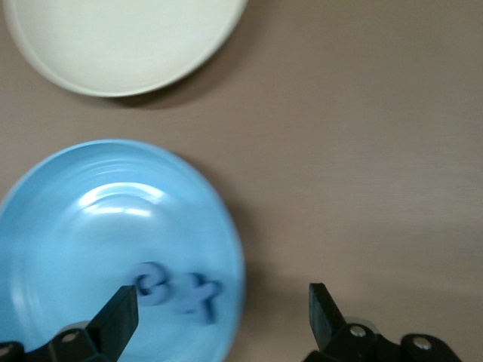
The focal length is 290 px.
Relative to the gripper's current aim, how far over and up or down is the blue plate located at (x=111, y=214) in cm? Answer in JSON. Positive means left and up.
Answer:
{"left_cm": 10, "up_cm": 2}
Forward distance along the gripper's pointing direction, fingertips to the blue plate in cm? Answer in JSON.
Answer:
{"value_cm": 8}
